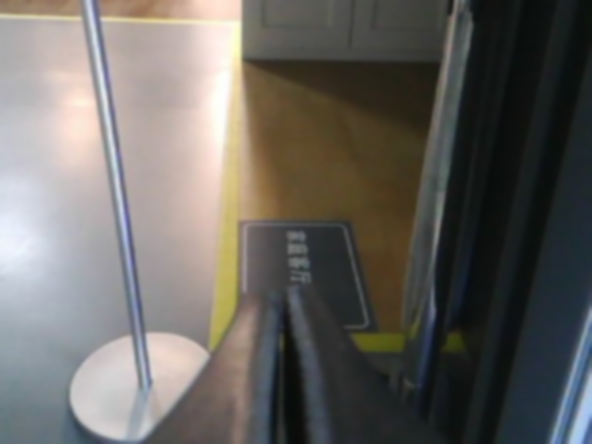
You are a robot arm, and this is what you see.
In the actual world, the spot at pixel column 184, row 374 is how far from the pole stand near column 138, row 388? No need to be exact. ~9 centimetres
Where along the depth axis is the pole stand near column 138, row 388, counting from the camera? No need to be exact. Roughly 132 centimetres from the viewpoint.
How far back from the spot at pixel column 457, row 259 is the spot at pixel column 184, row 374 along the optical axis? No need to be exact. My estimate is 20 centimetres.
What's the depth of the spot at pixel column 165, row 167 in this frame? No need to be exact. The depth is 204 centimetres.
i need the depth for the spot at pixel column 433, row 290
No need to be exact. About 114 centimetres.
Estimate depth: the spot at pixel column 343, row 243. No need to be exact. It's roughly 179 centimetres from the lens.
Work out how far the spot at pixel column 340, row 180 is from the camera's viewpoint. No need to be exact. The spot at pixel column 340, row 180 sits about 207 centimetres away.
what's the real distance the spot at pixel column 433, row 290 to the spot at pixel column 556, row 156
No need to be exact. About 78 centimetres apart.
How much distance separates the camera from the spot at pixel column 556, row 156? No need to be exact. It's 38 centimetres away.
